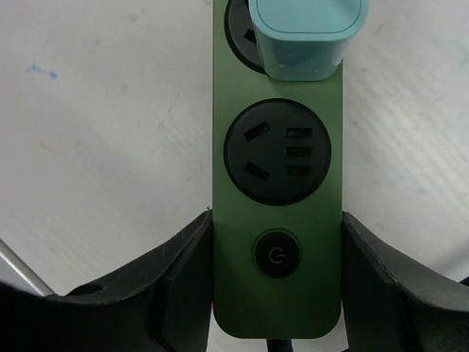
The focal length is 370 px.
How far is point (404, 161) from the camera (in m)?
0.171
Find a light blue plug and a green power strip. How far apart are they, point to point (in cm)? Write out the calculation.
Light blue plug: at (308, 10), depth ≈ 8.3 cm
Green power strip: at (276, 269), depth ≈ 12.9 cm
Difference across the image ≈ 7.0 cm
Depth difference = 12.9 - 8.3 = 4.6 cm
Total distance = √(difference across the image² + depth difference²) = √(7.0² + 4.6²) = 8.4 cm
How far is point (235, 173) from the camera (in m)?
0.125
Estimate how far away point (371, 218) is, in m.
0.176
